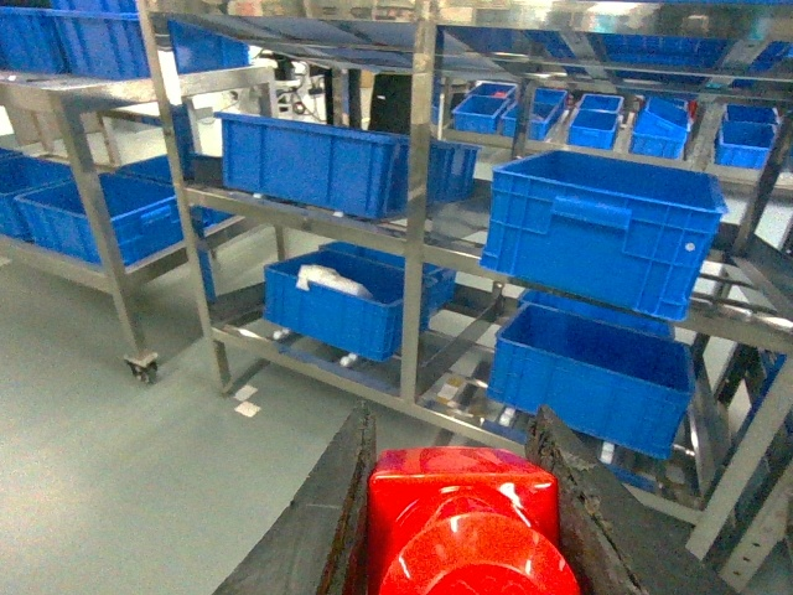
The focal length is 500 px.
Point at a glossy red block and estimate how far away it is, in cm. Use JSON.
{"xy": [461, 522], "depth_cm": 7.0}
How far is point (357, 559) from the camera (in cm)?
7.6
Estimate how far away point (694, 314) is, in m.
0.777
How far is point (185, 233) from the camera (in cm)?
129.9
